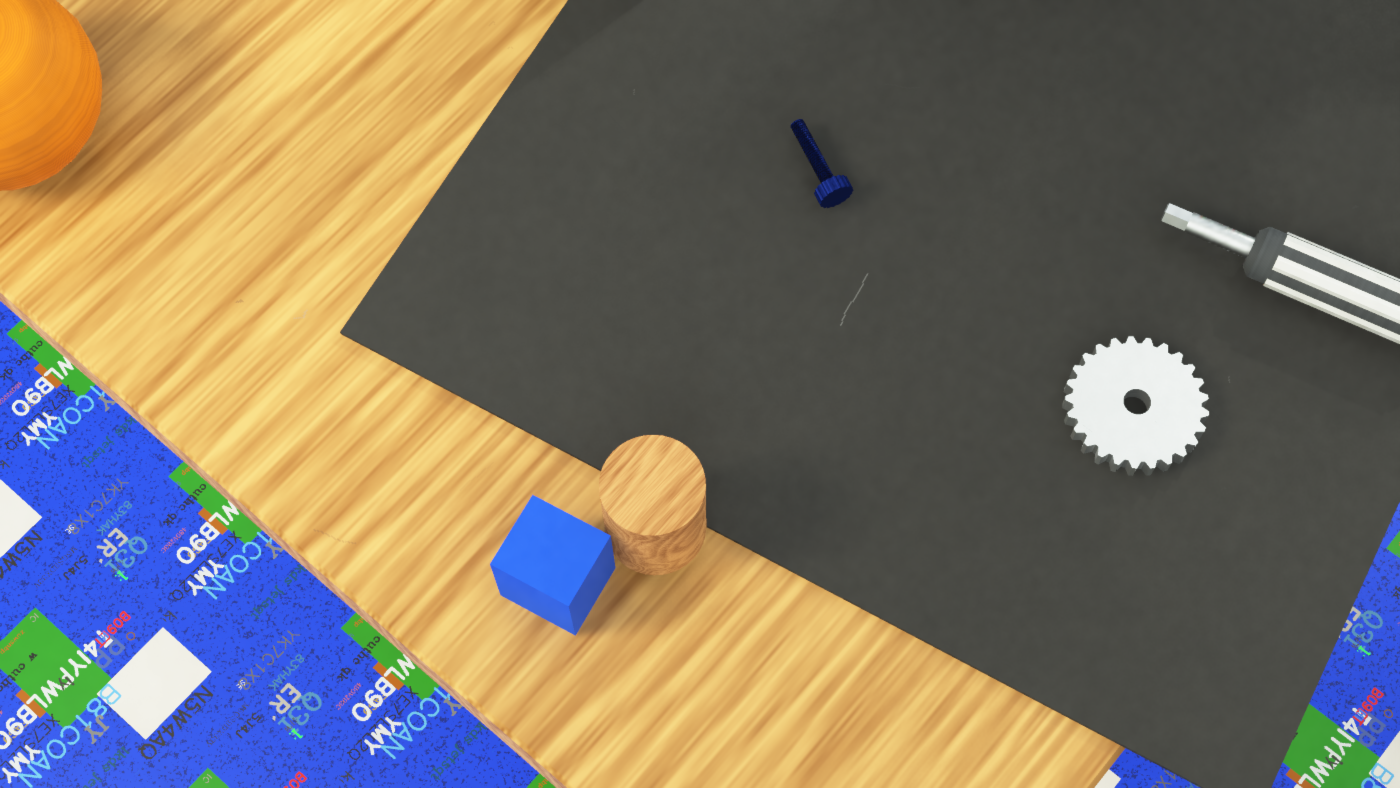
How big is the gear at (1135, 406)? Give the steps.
True size: about 5.3 cm
Opposite edges: (1072, 369), (1197, 442)
Size in the image = sqrt((1197 - 1072)^2 + (442 - 369)^2) = 145 px
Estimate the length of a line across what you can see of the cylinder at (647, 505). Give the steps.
True size: about 3.6 cm
Opposite edges: (601, 505), (705, 505)
Size in the image = 705 - 601 = 104 px
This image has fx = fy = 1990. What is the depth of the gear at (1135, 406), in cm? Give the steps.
Depth = focal length * true size / size in the image = 1990 * 5.3 / 145 = 72.7 cm
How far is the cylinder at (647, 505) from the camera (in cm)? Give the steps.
Depth = focal length * true size / size in the image = 1990 * 3.6 / 104 = 68.9 cm
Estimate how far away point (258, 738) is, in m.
1.318
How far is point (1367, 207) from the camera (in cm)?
78.1
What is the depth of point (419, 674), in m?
1.334
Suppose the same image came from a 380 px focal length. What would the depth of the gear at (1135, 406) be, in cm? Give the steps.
Depth = focal length * true size / size in the image = 380 * 5.3 / 145 = 13.9 cm
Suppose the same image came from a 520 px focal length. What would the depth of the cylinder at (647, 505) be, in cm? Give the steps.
Depth = focal length * true size / size in the image = 520 * 3.6 / 104 = 18.0 cm
